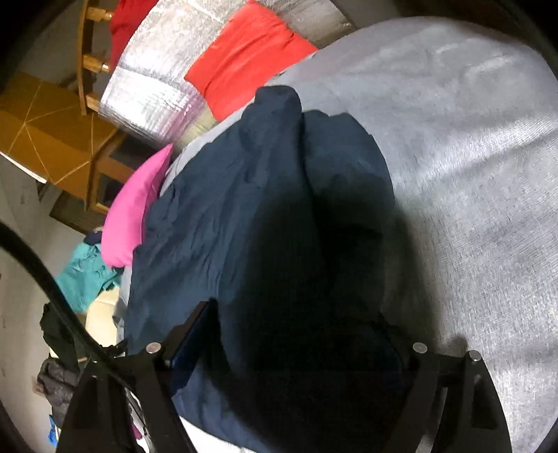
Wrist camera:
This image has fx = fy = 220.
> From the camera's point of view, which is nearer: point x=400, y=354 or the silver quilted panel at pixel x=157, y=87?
point x=400, y=354
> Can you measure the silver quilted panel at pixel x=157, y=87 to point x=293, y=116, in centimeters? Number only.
88.4
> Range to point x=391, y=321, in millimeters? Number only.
95
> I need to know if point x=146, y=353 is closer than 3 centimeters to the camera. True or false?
false
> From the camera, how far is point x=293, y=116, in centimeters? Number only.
14.1
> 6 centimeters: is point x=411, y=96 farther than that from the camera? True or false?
true
